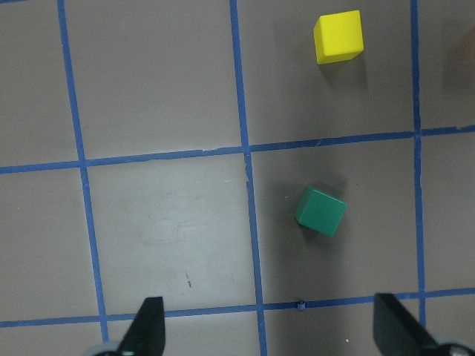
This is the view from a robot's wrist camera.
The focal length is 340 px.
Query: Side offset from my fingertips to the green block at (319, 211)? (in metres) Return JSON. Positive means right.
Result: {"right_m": 0.089}
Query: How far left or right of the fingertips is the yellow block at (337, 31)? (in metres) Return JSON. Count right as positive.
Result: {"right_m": 0.106}
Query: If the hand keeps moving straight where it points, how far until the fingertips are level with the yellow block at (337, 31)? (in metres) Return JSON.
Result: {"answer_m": 0.290}
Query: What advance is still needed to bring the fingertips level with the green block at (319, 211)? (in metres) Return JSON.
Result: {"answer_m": 0.288}
